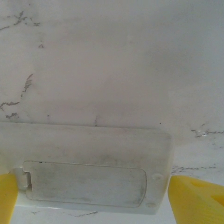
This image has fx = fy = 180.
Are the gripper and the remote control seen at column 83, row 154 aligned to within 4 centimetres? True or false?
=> True.
